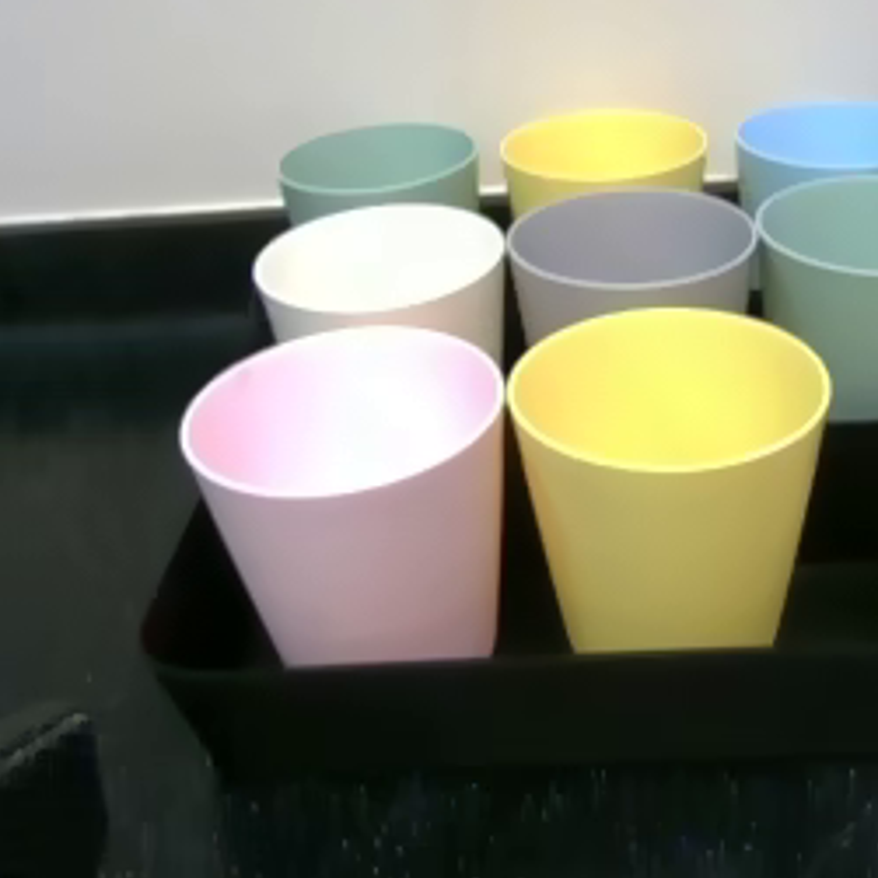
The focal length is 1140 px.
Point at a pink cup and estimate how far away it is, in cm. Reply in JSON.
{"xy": [348, 498], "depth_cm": 24.7}
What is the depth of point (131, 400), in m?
0.482
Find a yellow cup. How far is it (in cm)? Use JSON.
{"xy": [669, 473], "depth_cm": 24.6}
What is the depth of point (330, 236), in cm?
38.5
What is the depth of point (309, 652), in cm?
28.3
